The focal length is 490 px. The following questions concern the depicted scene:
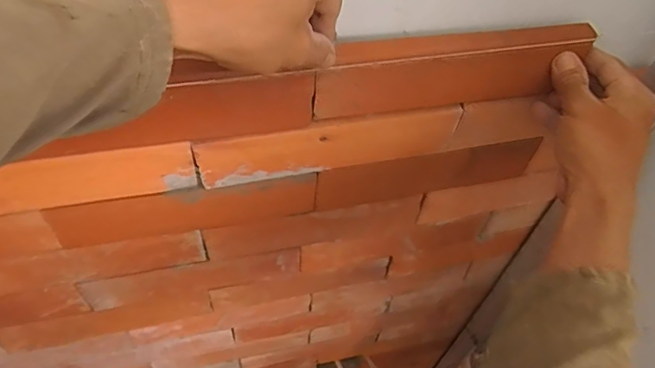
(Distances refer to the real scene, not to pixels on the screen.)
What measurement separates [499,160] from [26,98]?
0.423m

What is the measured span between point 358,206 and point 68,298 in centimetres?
31.8

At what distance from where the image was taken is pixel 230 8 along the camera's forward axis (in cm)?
23.7

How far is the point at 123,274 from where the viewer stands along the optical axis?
0.498m

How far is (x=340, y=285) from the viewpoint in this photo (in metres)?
0.643

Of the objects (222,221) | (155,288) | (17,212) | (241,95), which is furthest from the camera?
(155,288)

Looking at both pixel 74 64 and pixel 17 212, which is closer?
pixel 74 64

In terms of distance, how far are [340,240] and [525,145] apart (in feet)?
0.722

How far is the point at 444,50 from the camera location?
0.363 metres

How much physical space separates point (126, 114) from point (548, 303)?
0.277 metres

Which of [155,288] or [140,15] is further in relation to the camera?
[155,288]

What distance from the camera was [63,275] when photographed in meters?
0.477

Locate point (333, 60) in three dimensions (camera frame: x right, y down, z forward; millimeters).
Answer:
(4, -85, 335)

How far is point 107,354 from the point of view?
63.9 cm

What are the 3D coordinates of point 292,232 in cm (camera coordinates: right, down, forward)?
(-3.7, 5.2, 51.6)

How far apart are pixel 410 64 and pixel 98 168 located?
24.9 centimetres

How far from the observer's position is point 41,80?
0.216m

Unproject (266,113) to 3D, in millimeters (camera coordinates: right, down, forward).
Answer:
(-46, -53, 369)

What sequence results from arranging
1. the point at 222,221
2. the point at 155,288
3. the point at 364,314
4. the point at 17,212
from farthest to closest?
the point at 364,314 > the point at 155,288 > the point at 222,221 > the point at 17,212

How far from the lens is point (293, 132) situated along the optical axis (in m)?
0.393

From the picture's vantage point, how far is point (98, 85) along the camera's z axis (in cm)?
23.7

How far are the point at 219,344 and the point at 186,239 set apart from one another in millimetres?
287
